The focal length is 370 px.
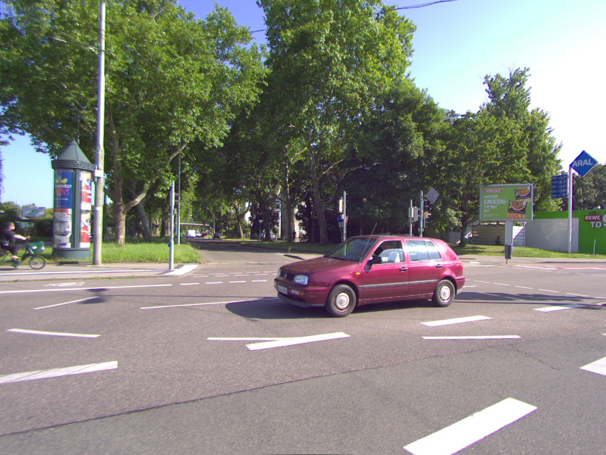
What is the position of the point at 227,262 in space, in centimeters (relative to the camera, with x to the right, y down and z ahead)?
(-353, 158, 1745)

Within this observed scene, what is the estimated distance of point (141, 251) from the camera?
1791 centimetres

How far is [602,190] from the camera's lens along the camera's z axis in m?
68.9

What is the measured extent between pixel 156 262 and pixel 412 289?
1248 cm

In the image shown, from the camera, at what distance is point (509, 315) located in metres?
6.45

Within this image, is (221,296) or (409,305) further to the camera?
(221,296)

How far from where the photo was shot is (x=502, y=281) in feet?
36.5

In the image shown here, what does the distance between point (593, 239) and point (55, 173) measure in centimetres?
3874

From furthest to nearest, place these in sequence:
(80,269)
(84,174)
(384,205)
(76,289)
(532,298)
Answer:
(384,205)
(84,174)
(80,269)
(76,289)
(532,298)

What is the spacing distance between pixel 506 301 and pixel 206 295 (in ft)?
21.1

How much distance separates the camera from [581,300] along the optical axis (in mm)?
8144

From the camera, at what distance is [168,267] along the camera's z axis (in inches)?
574

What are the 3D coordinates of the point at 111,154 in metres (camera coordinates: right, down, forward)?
(-13.16, -4.83, 26.01)

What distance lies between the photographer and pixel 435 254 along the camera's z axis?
25.9ft

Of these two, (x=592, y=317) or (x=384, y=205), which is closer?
(x=592, y=317)

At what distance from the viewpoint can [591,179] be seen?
6908 cm

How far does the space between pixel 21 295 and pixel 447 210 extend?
91.3 feet

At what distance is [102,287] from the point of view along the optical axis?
364 inches

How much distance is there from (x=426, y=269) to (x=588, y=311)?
303 centimetres

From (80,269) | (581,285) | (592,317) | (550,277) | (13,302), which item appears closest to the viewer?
(592,317)

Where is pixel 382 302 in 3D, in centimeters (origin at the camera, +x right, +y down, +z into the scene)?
(149, 135, 693)

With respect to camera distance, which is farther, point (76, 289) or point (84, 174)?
point (84, 174)

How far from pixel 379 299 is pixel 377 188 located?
84.4 ft
